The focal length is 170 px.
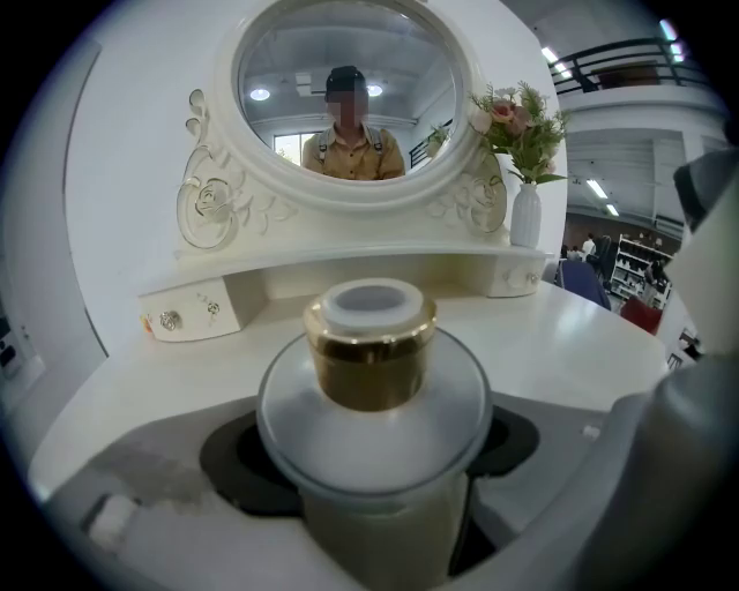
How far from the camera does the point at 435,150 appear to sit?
31.9 centimetres

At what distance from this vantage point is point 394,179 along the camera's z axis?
26.0 cm

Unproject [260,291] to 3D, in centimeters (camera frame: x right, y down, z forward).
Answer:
(-18.1, -0.9, 25.5)

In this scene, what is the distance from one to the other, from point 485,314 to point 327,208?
28.9 centimetres

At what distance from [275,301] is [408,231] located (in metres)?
0.264

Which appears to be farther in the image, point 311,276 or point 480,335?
point 311,276

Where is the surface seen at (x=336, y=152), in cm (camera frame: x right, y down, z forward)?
(-18.0, -73.7, 73.1)

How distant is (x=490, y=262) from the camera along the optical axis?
0.250m

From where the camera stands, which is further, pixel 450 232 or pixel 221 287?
pixel 450 232

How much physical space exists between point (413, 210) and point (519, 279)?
22.3 cm

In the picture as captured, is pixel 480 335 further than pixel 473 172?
No

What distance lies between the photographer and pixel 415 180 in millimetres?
262

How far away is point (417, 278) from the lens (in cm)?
32.7

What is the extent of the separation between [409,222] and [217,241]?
1.108ft

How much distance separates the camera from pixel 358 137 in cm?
69.9

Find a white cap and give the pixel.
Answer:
(371, 301)

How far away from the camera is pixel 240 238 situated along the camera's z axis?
245 mm

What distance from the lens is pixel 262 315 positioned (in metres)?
0.234

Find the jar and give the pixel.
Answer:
(373, 417)
